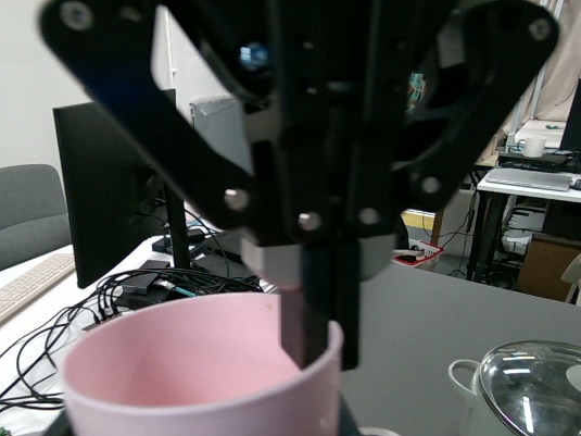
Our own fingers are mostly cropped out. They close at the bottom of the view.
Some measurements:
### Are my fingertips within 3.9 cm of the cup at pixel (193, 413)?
no

